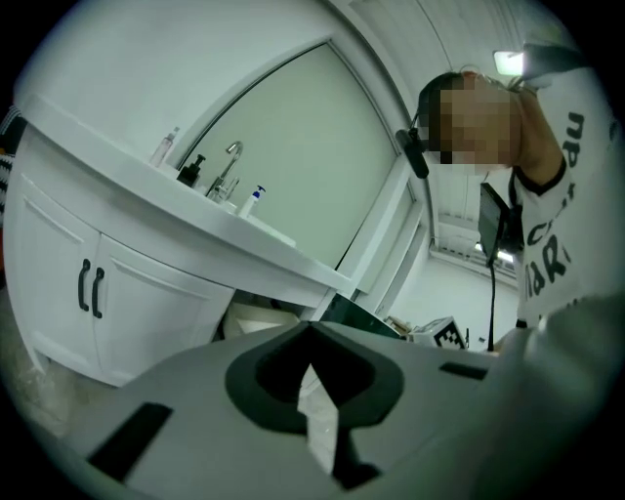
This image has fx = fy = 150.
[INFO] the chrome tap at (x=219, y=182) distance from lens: 52 centimeters.
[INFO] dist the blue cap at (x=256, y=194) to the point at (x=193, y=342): 58 centimeters.
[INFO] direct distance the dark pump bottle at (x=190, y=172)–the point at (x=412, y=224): 269 centimeters.
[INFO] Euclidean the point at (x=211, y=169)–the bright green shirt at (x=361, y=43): No bright green shirt in this image.
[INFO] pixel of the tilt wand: No tilt wand in view.
